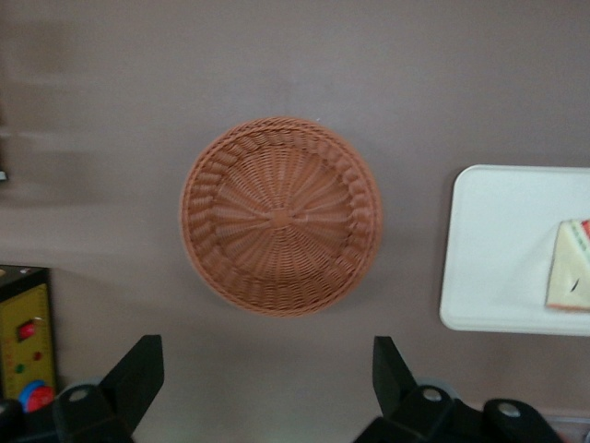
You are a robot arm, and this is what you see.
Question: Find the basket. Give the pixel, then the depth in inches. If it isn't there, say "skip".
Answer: (279, 215), 21.8 inches

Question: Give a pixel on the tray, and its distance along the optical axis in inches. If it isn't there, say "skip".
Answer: (498, 249), 22.1 inches

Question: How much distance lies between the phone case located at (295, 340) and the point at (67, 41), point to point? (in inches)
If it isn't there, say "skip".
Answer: skip

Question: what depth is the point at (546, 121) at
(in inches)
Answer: 20.6 inches

